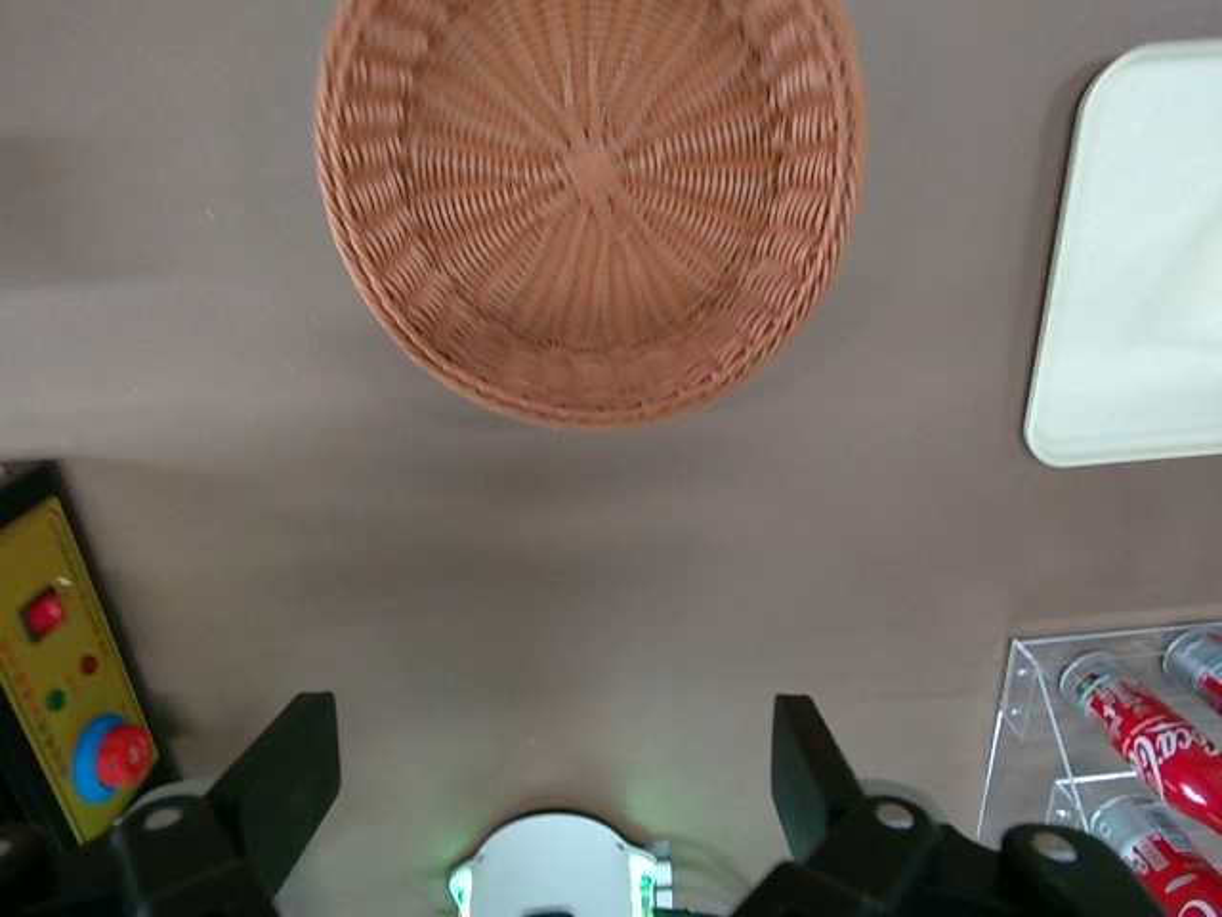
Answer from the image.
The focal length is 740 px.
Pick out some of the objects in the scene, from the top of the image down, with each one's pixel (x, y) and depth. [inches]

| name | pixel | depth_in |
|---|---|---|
| round wicker basket | [568, 213] | 17.5 |
| white plastic tray | [1129, 363] | 20.2 |
| yellow control box | [79, 744] | 19.4 |
| clear acrylic box | [1049, 763] | 25.9 |
| red Coca-Cola bottle | [1182, 767] | 19.6 |
| red Coca-Cola bottle | [1137, 828] | 22.8 |

